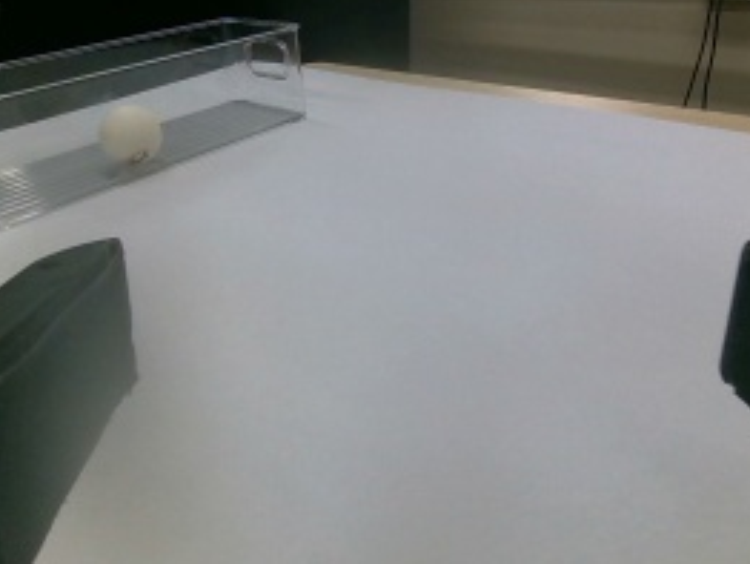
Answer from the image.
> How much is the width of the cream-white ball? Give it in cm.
about 3.8 centimeters
